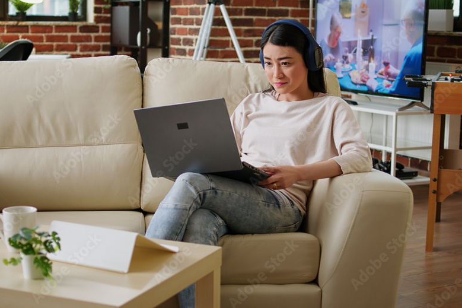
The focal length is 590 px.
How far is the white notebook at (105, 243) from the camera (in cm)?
125.1
